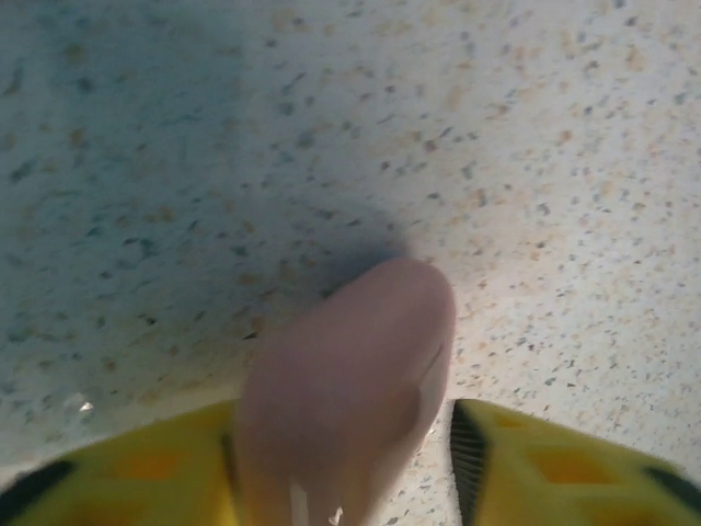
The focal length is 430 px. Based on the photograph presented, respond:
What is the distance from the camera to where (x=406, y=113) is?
91 mm

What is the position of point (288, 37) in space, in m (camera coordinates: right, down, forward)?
(-0.011, -0.041, 0.077)

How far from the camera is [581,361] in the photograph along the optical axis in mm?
149

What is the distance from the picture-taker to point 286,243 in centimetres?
9.1

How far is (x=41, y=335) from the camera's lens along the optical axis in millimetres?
79

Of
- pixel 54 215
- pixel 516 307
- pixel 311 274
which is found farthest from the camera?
pixel 516 307

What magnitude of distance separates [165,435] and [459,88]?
0.088 metres

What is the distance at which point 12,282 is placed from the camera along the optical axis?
2.92 inches

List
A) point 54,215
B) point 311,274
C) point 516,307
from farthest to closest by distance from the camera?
point 516,307 → point 311,274 → point 54,215

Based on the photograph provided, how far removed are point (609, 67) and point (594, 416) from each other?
128 millimetres

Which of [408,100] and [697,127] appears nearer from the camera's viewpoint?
[408,100]

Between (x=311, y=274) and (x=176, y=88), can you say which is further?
(x=311, y=274)

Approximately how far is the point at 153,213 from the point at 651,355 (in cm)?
18.3

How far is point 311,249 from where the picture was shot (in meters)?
0.094

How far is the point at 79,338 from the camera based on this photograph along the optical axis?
0.082 meters

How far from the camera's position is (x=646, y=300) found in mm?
151

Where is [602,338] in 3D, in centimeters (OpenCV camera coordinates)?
(8.9, 2.7, 14.9)

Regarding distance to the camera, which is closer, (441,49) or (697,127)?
(441,49)

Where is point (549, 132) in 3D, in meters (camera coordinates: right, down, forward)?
(0.050, -0.033, 0.107)

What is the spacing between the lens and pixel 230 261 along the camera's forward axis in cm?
8.8

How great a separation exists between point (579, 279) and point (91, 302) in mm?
132

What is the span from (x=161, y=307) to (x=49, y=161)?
32mm

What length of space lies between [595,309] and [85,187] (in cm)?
14.7
